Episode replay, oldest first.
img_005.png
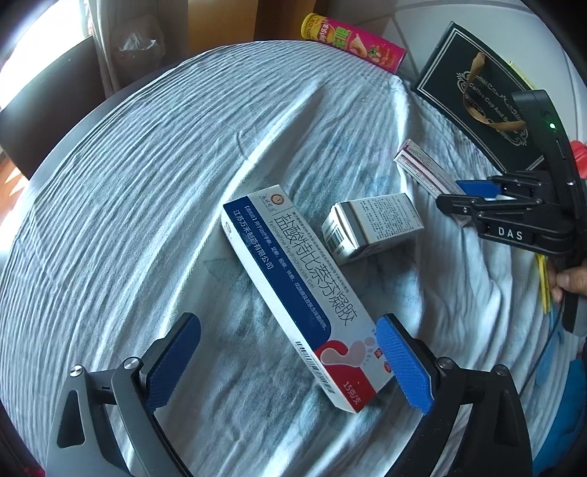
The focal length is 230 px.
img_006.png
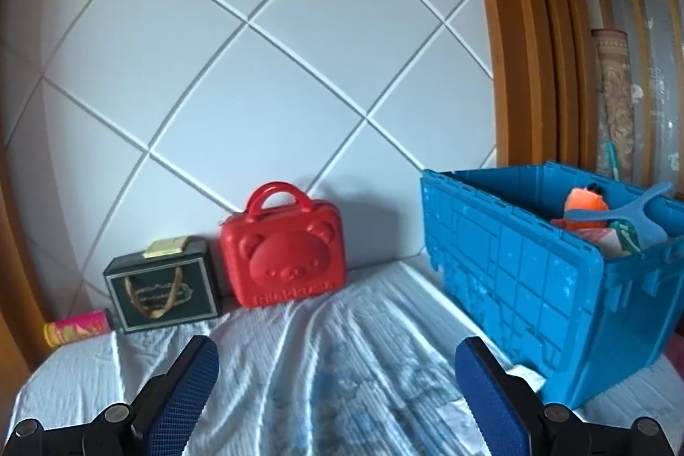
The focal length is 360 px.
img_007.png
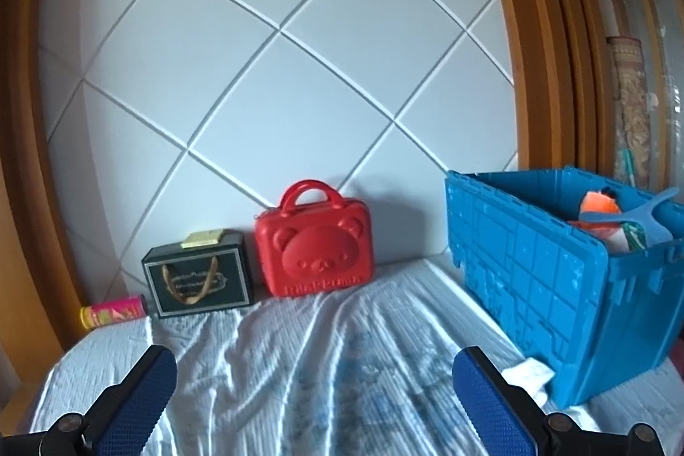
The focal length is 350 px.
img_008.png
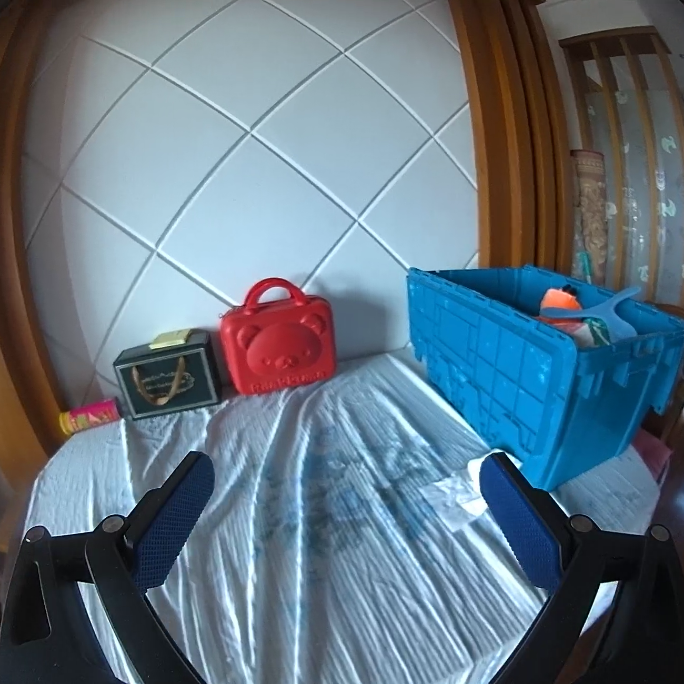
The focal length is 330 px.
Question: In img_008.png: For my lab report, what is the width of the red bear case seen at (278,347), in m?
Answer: About 0.284 meters.

